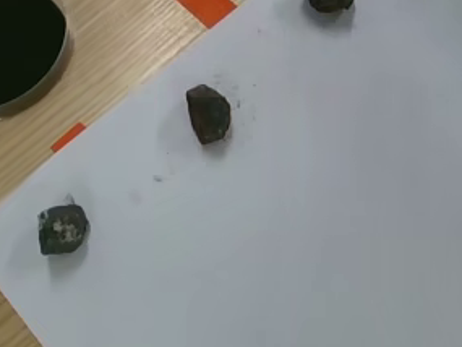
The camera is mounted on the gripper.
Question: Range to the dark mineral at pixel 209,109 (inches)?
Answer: The camera is 11.6 inches from the dark mineral at pixel 209,109.

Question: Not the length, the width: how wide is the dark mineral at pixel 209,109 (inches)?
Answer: Just about 0.7 inches.

